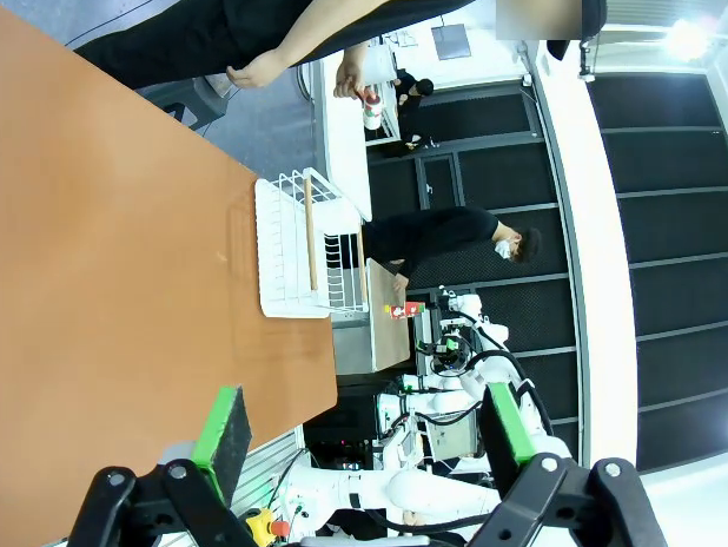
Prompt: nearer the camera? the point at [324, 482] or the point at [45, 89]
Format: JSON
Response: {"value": "point at [45, 89]"}

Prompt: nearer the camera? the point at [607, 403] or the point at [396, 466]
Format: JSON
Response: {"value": "point at [396, 466]"}

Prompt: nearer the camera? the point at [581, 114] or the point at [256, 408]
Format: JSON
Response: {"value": "point at [256, 408]"}

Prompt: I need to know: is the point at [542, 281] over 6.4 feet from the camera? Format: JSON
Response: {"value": true}

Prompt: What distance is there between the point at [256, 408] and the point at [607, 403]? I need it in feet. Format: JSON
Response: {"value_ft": 15.4}

